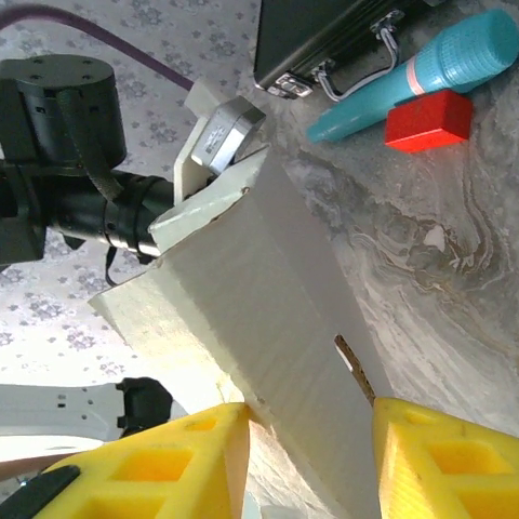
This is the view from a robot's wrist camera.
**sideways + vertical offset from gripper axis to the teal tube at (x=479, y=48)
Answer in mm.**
Right 109mm and up 80mm

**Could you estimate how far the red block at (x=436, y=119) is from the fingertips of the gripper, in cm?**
Roughly 26.2cm

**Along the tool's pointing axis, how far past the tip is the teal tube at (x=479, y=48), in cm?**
Roughly 22.7cm

